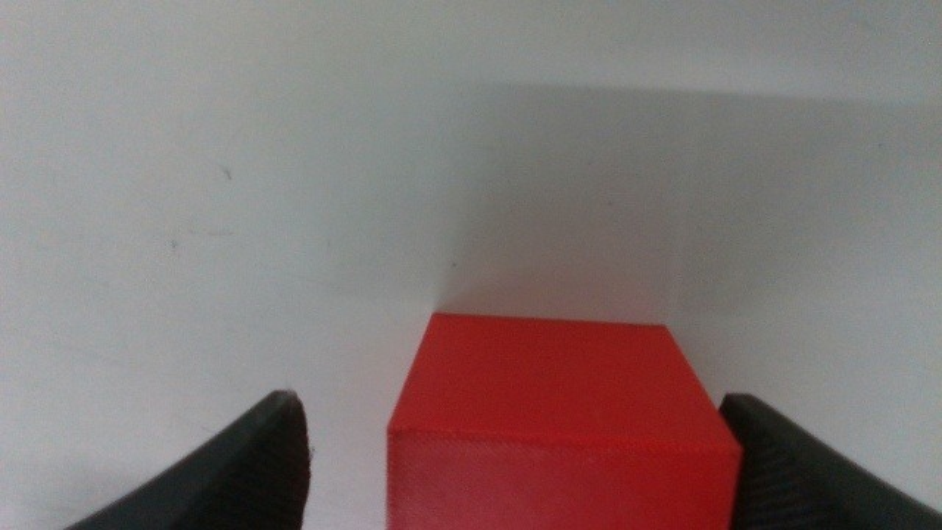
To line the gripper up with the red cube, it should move 0.7 centimeters right and 1.3 centimeters up.
